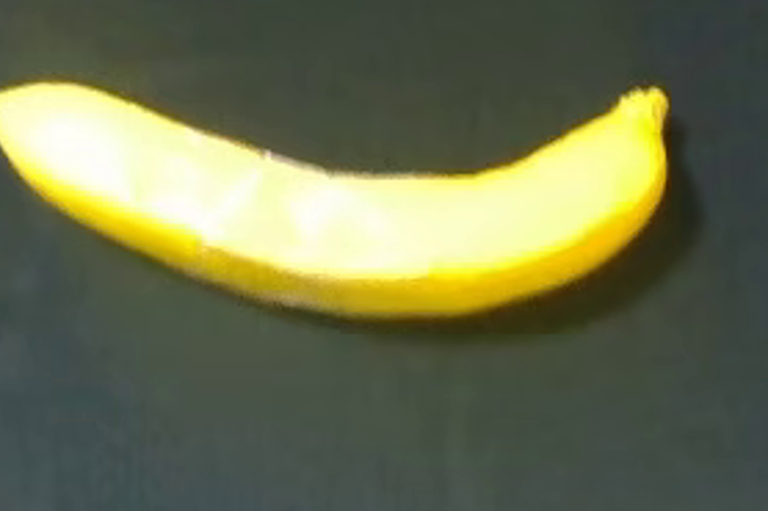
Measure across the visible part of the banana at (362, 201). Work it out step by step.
True size: about 16.8 cm
Endpoints: (41, 198), (655, 204)
Size in the image = sqrt((655 - 41)^2 + (204 - 198)^2) = 614 px
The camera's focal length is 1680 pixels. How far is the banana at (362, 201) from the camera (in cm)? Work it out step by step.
Distance = focal length * true size / size in the image = 1680 * 16.8 / 614 = 46.0 cm
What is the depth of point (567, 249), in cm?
43.6
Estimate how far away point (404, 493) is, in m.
0.445
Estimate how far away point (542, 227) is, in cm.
43.6
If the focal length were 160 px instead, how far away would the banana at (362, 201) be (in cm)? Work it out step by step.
Distance = focal length * true size / size in the image = 160 * 16.8 / 614 = 4.4 cm
